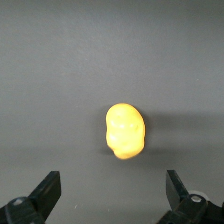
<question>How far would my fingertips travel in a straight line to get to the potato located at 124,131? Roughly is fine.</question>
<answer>about 12 centimetres</answer>
